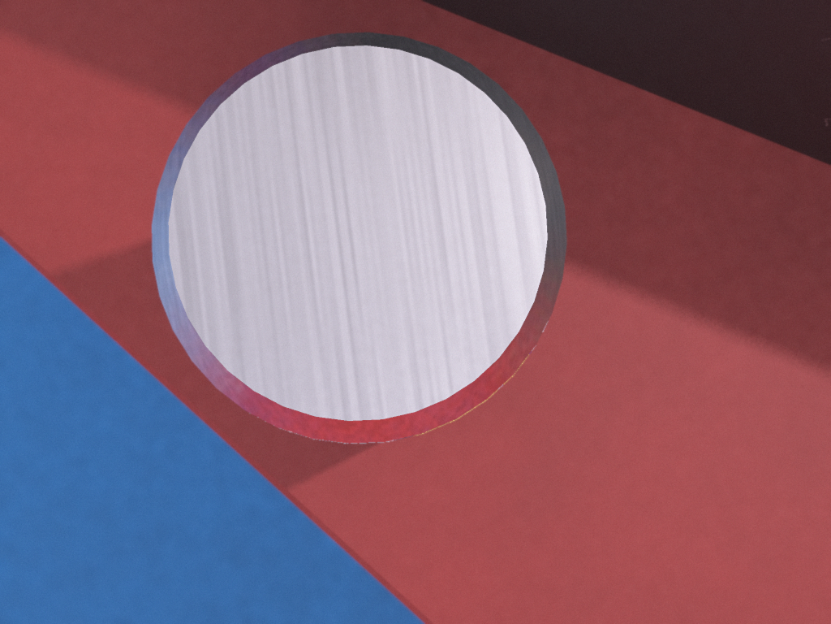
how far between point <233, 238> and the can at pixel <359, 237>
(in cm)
I'd say 2 cm.
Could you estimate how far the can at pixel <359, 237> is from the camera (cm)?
It's about 17 cm away.
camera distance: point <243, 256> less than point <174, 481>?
Yes.
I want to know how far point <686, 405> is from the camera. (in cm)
I'd say 27 cm.
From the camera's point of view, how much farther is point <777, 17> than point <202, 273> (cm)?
By about 5 cm.
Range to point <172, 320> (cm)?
Estimated at 17 cm.
